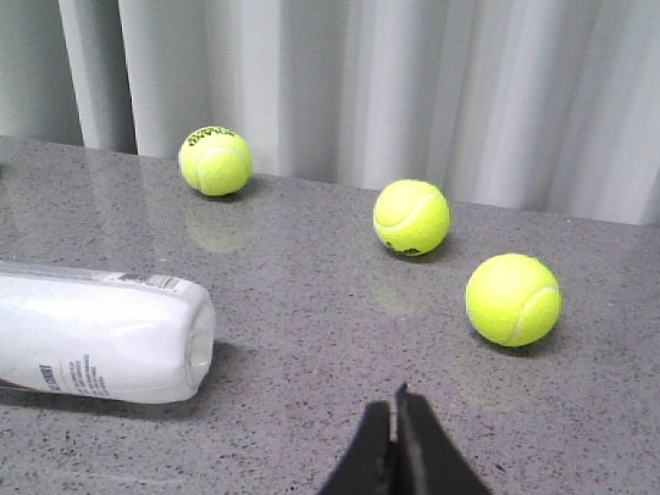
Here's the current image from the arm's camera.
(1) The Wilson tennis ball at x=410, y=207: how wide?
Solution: 66 mm wide.
